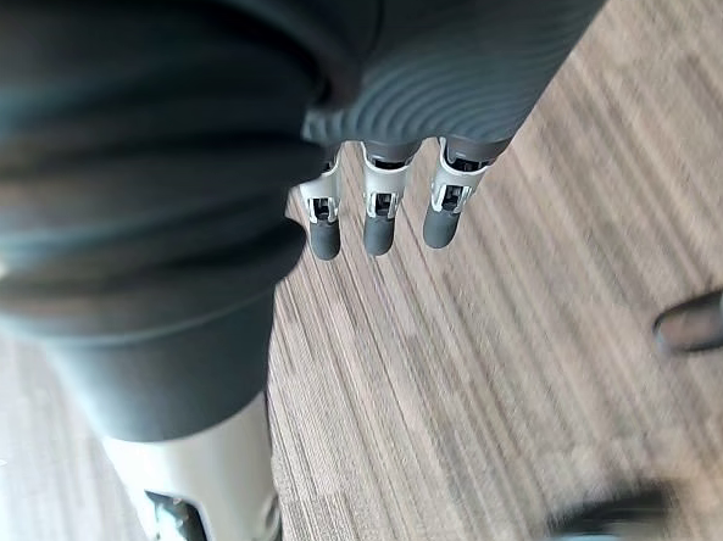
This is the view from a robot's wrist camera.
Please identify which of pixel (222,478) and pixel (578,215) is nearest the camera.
pixel (222,478)
